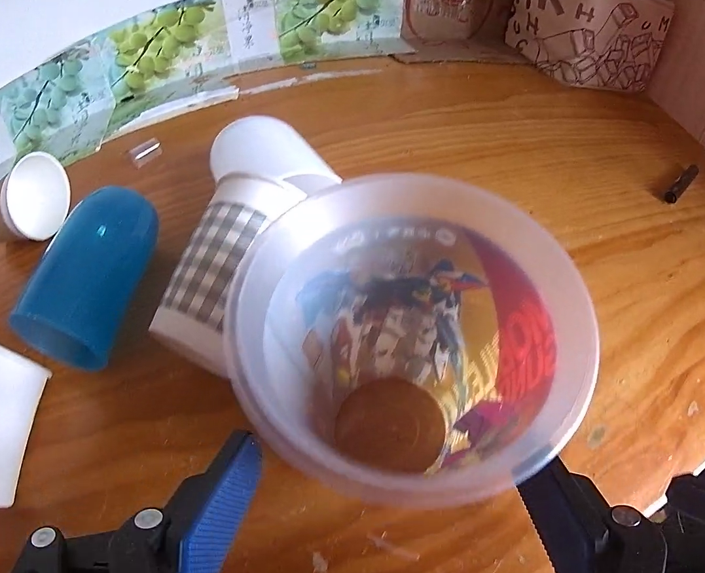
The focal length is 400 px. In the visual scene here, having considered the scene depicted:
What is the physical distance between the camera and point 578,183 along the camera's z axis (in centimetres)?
29.1

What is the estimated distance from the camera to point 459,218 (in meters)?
0.12

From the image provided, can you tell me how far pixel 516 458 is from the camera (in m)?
0.07

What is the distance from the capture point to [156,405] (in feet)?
0.62

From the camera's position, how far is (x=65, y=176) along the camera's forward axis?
0.900ft

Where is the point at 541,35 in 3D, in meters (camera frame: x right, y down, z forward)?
(0.227, -0.328, 0.398)

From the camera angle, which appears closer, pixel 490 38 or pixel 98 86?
pixel 98 86

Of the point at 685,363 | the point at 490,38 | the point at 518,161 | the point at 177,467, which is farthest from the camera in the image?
the point at 490,38

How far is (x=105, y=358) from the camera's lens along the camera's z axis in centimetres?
18.3

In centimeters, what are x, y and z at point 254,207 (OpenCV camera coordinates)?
(-4.4, -3.6, 17.7)

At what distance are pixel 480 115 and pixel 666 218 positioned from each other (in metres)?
0.20

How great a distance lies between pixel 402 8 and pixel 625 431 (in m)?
0.50

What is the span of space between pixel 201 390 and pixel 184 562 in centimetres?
13.9

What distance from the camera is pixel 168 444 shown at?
0.579ft

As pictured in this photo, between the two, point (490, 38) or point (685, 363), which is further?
point (490, 38)

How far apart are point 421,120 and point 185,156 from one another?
8.10 inches

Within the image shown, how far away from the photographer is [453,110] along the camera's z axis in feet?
1.14

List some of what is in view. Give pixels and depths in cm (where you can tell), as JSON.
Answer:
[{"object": "blue cup", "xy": [88, 279], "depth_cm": 18.0}, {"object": "printed cup", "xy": [415, 338], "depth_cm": 16.6}, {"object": "checked cup", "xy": [225, 259], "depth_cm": 16.7}, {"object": "brown paper cup", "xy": [25, 207]}]
